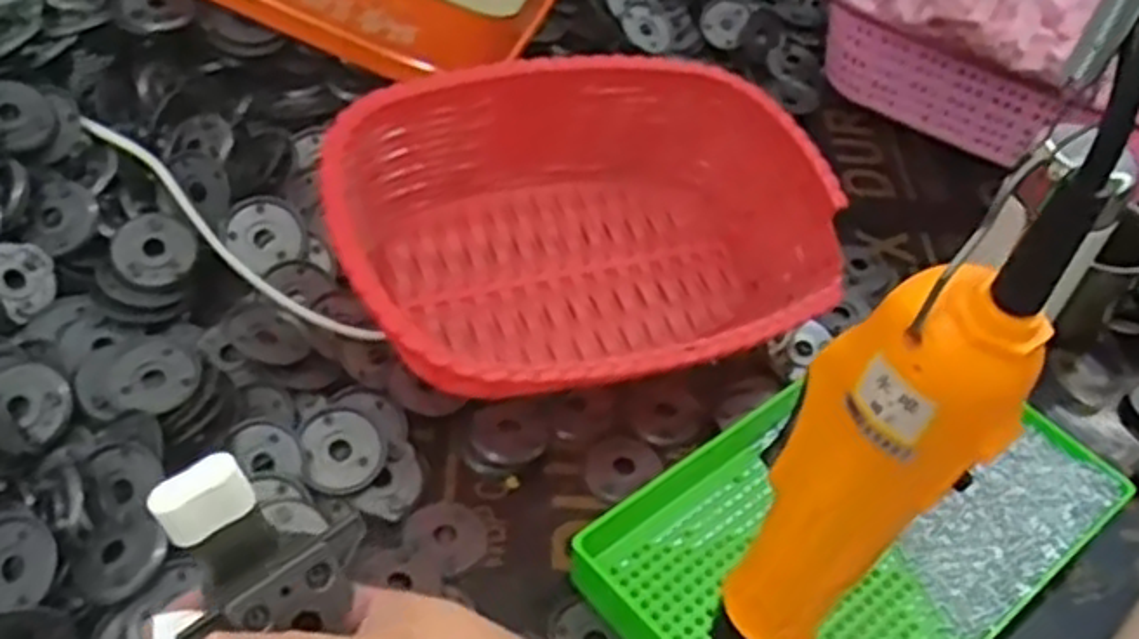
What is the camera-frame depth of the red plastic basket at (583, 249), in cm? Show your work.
Edges: (340, 260), (836, 176)
True size parallel to the image plane ≈ 27.0 cm
Size in the image = √((836 - 340)² + (260 - 176)²) = 503 px
Focal length ≈ 1030 px
Distance from the camera = focal length × true size / size in the image = 1030 × 27.0 / 503 = 55.3 cm
